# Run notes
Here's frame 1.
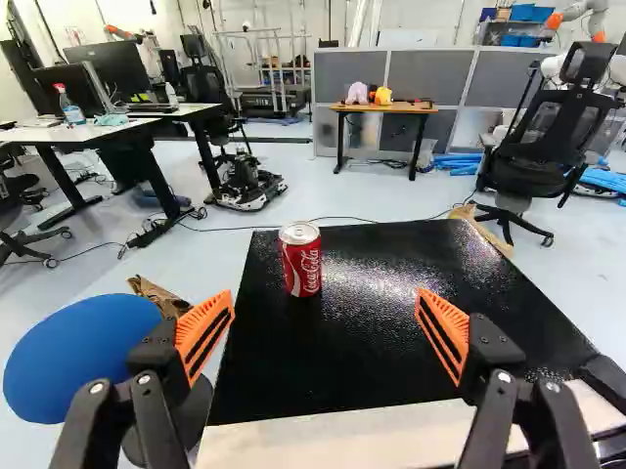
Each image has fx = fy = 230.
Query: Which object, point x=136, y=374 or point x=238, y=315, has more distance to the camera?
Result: Point x=238, y=315
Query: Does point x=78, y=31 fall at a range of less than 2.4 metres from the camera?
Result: No
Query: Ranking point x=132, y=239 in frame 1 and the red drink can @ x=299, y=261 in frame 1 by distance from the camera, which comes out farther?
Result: Point x=132, y=239 in frame 1
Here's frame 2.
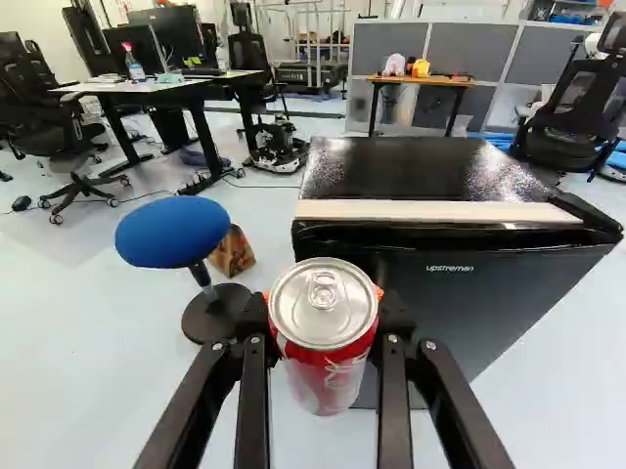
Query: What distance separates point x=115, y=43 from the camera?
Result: 1.632 metres
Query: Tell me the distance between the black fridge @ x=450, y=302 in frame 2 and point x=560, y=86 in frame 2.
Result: 1.803 metres
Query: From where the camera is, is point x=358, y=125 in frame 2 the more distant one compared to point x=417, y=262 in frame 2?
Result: Yes
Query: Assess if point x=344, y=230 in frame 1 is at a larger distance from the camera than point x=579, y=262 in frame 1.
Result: No
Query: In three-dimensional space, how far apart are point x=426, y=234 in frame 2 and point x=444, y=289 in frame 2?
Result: 0.112 metres
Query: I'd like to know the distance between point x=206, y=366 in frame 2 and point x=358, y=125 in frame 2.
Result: 3.640 metres
